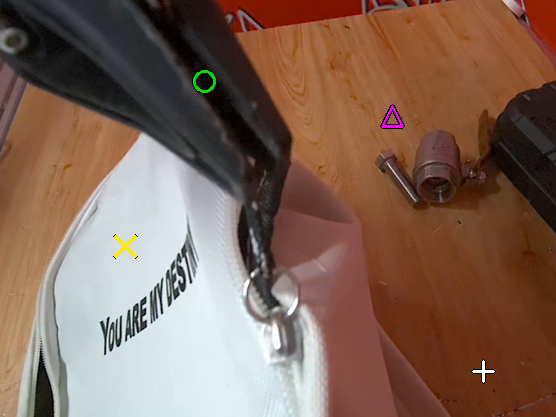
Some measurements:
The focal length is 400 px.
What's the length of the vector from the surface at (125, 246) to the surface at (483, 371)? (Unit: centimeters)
27.6cm

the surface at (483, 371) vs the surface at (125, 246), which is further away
The surface at (483, 371)

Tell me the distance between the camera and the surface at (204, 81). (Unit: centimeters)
7.0cm

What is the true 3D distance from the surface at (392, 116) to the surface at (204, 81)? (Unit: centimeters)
44.4cm

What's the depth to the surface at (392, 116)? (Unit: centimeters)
47.8cm

